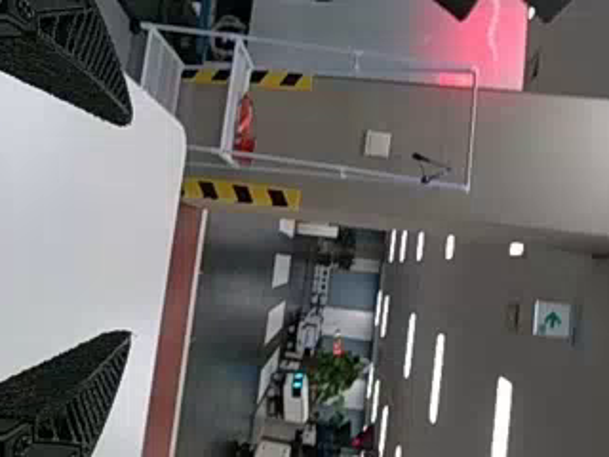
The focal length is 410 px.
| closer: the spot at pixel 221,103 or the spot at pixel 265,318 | spot at pixel 221,103 |
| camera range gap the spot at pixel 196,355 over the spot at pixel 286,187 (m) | 1.20 |
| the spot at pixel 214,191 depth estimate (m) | 2.20 |
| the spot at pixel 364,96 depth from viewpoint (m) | 2.16 |
